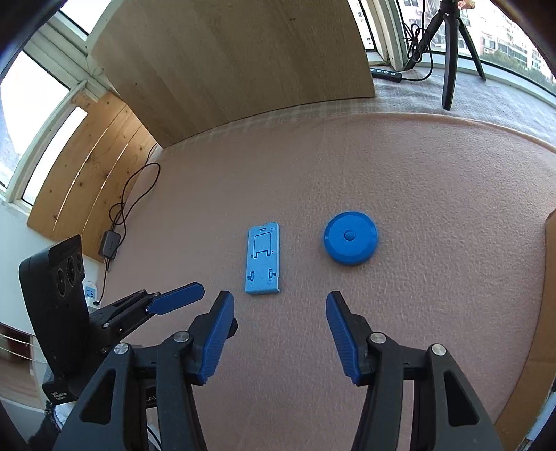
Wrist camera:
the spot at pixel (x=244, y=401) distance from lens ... 7 inches.
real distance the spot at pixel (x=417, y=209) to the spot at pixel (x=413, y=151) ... 3 inches.
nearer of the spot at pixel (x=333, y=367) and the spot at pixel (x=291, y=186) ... The spot at pixel (x=333, y=367).
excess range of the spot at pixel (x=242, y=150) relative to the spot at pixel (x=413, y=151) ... 5 inches.
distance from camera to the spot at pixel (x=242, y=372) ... 8 inches.
